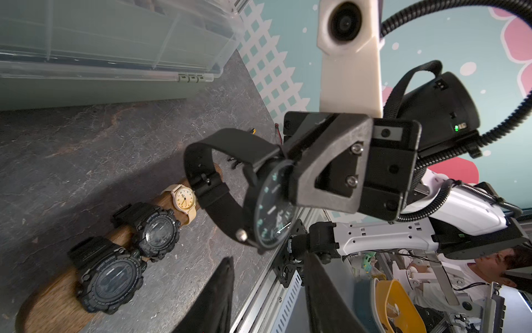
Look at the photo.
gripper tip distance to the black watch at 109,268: 6.9 in
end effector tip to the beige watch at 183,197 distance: 8.2 in
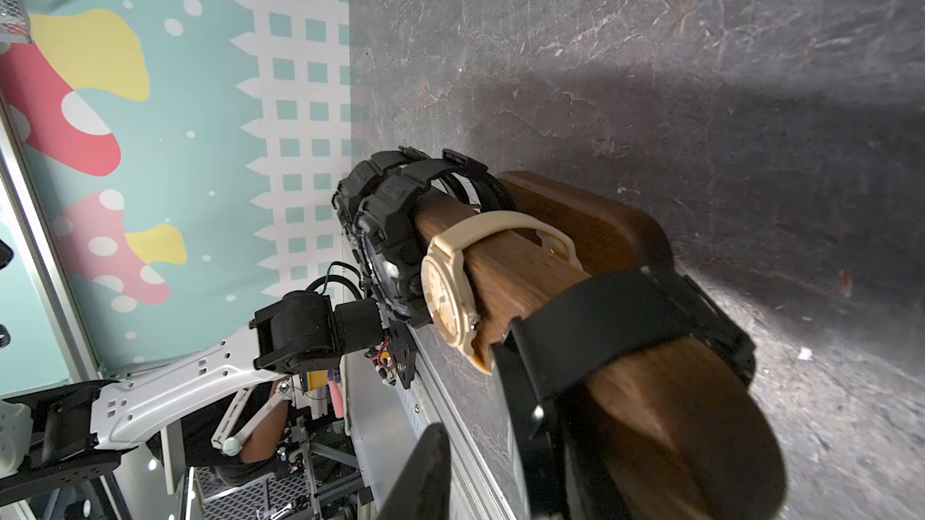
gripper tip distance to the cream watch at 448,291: 1.9 in
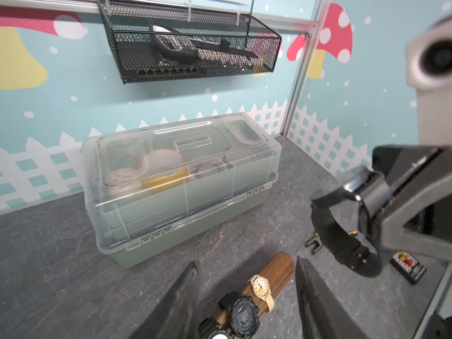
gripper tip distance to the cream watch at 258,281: 11.7 in
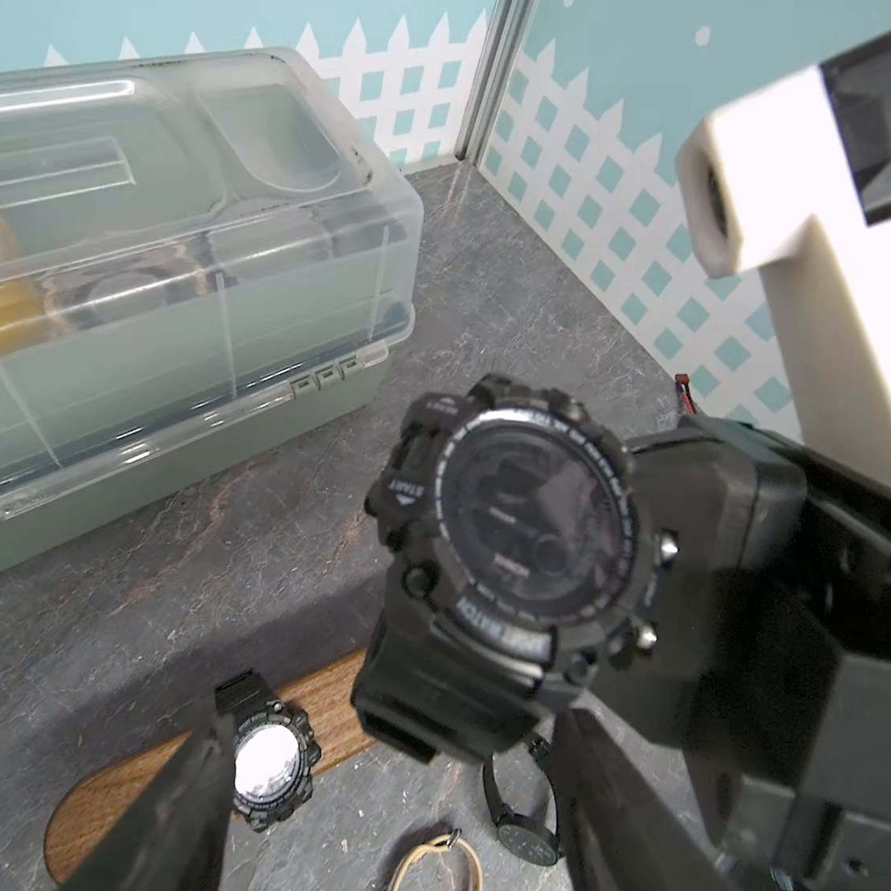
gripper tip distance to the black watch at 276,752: 8.4 in
